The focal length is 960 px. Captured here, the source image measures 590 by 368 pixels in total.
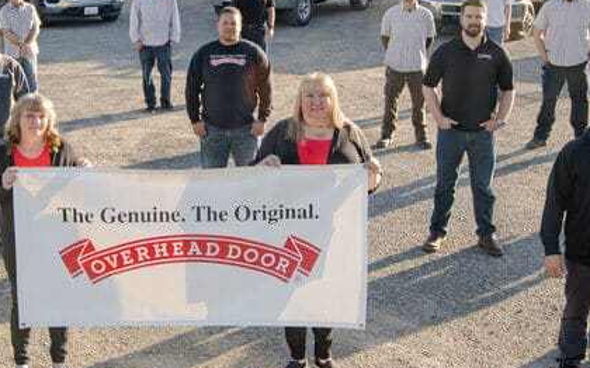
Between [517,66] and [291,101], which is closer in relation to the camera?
[291,101]

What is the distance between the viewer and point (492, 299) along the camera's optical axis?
24.4 ft

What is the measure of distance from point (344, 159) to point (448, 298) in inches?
82.7

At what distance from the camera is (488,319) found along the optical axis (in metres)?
7.10

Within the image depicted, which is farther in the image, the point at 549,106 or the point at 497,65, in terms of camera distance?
the point at 549,106

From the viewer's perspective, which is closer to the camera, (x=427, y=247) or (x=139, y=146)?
(x=427, y=247)

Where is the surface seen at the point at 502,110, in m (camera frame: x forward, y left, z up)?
(8.07, -1.70, 0.61)

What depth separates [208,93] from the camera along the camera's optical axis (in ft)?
25.7

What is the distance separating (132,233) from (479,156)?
3.63 m

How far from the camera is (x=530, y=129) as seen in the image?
41.6ft

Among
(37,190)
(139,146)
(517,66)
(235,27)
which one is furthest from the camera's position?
(517,66)

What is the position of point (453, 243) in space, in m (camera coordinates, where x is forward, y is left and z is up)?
(8.61, -1.38, -0.52)

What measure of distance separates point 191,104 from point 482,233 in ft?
8.93

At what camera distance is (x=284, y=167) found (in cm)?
560

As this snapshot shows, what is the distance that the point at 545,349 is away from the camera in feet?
21.8

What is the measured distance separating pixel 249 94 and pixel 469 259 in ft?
7.64

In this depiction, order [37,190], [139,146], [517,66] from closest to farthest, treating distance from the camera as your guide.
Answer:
[37,190] < [139,146] < [517,66]

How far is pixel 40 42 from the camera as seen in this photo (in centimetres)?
1979

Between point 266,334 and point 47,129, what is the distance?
220 centimetres

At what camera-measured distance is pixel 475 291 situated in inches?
299

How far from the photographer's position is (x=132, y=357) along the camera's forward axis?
252 inches

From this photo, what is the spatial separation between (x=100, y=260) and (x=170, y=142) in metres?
6.18

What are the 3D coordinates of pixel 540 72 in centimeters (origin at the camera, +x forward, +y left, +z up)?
(1669, -414, 190)
